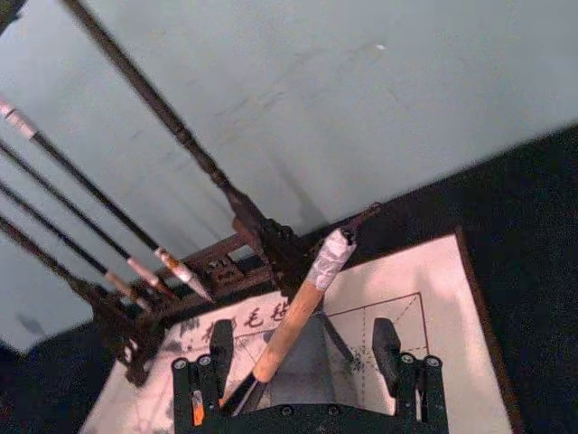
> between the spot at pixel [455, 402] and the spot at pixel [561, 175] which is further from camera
the spot at pixel [561, 175]
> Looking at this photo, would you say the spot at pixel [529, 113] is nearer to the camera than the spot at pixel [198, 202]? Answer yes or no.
yes
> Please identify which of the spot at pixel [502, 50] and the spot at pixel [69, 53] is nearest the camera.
the spot at pixel [502, 50]
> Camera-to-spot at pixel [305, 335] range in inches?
9.7 inches
